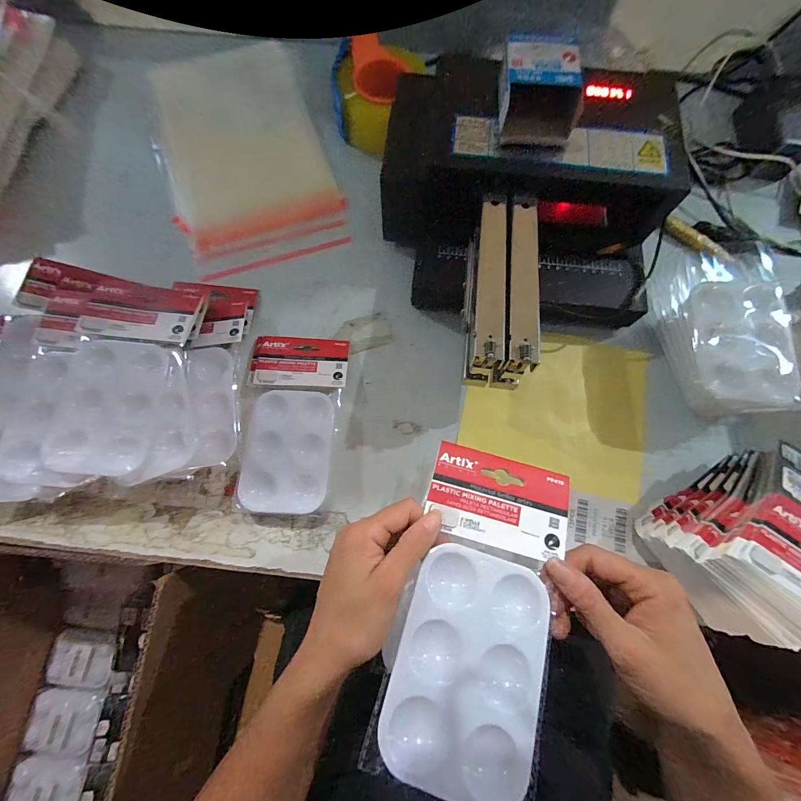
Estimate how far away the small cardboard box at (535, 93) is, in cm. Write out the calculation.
Opposite edges: (541, 38), (542, 149)
Physical span ≈ 11.0 cm
Span in pixels = √((542 − 541)² + (149 − 38)²) = 111 px
Focal length ≈ 350 px
Distance = focal length × physical span / span in pixels = 350 × 11.0 / 111 = 34.7 cm
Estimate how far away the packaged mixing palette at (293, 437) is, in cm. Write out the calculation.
Opposite edges: (301, 337), (283, 516)
Physical span ≈ 19.0 cm
Span in pixels = √((301 − 283)² + (516 − 337)²) = 180 px
Distance = focal length × physical span / span in pixels = 350 × 19.0 / 180 = 36.9 cm
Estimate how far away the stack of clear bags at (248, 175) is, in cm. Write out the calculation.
Opposite edges: (217, 53), (275, 263)
Physical span ≈ 30.9 cm
Span in pixels = √((275 − 217)² + (263 − 53)²) = 218 px
Distance = focal length × physical span / span in pixels = 350 × 30.9 / 218 = 49.6 cm
